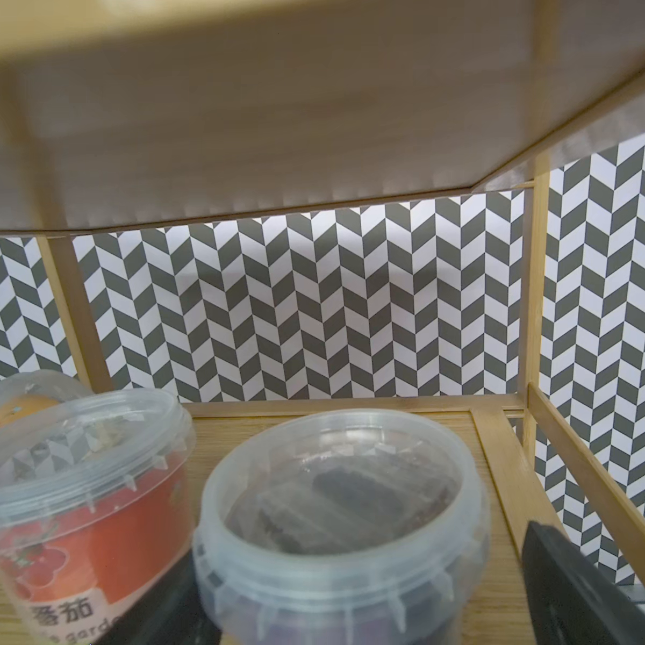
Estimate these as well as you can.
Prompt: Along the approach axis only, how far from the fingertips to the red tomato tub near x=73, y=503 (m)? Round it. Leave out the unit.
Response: 0.01

